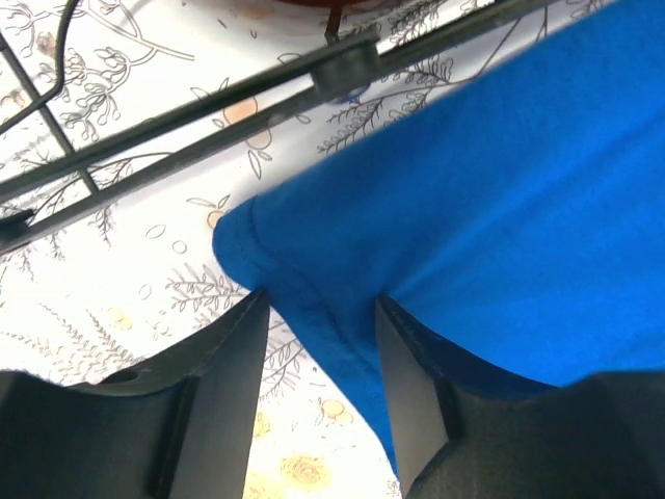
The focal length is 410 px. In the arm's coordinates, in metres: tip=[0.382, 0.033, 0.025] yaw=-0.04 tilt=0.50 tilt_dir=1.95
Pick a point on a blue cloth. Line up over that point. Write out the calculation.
Blue cloth: pixel (504, 210)
Going straight down, the gripper lands at: (321, 301)
Offset right in the image: about 0.056 m
Offset up in the image: about 0.039 m
Image right, in the arm's axes = (cos(yaw), sin(yaw)) = (cos(-0.04), sin(-0.04)) = (0.999, -0.040)
Image up, in the arm's axes = (-sin(yaw), cos(yaw)) = (0.040, 0.999)
Move = offset right * image right + offset up * image up = 0.056 * (0.999, -0.040) + 0.039 * (0.040, 0.999) = (0.058, 0.037) m
Goal = tip + move = (0.382, 0.033) + (0.058, 0.037) = (0.440, 0.070) m
Length of the move = sqrt(0.058^2 + 0.037^2) = 0.069 m
Lined up already (within 0.02 m)? 0.069 >= 0.02, so no
